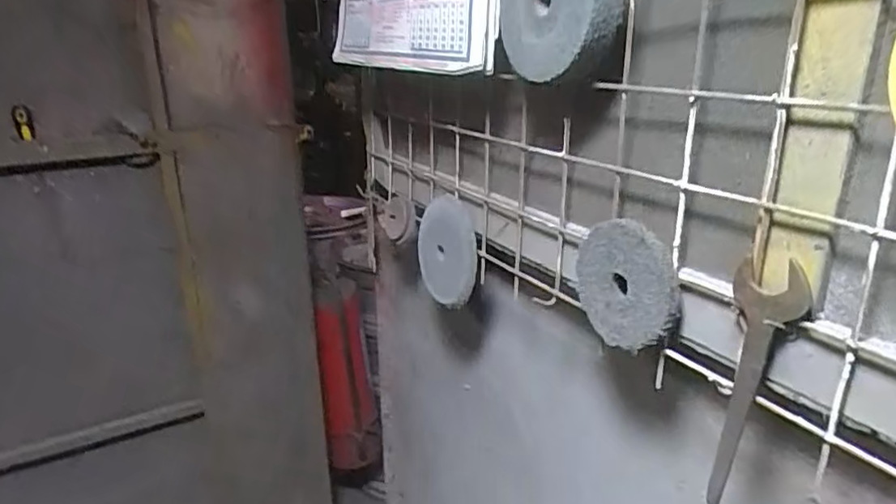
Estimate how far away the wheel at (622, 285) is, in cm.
41.2
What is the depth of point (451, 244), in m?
0.622
